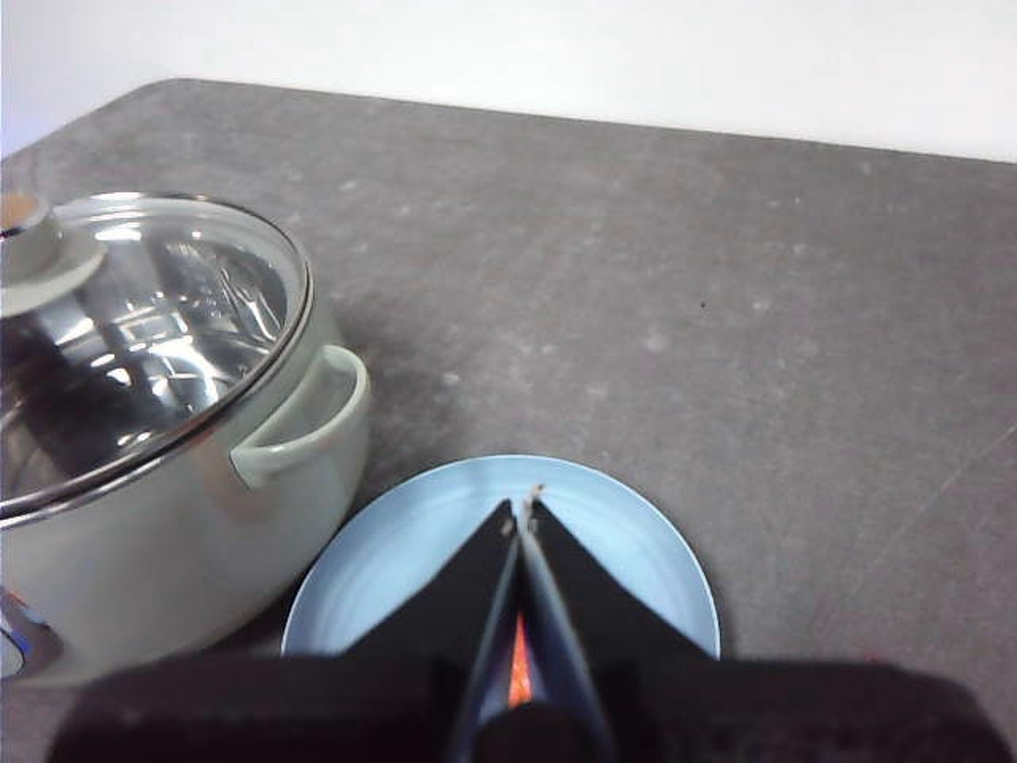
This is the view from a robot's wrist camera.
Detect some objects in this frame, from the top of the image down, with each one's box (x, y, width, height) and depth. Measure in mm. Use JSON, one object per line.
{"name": "white pot with glass lid", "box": [0, 192, 370, 492], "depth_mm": 280}
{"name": "blue plate", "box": [281, 455, 439, 201], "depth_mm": 388}

